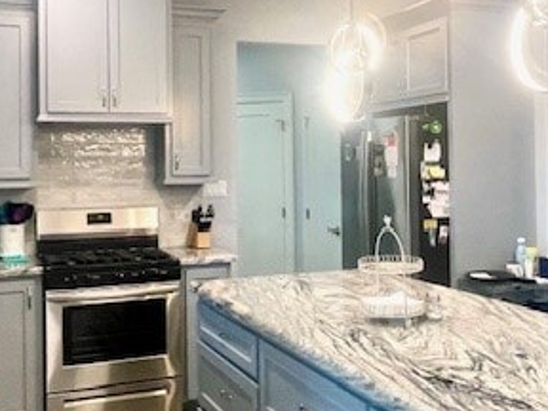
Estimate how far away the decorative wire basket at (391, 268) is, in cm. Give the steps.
Edge pixels: (387, 216), (394, 322)
Physical size ≈ 35.4 cm
Apparent size = √((394 - 387)² + (322 - 216)²) = 106 px
Focal length ≈ 730 px
Distance = focal length · physical size / apparent size = 730 · 35.4 / 106 = 243.8 cm
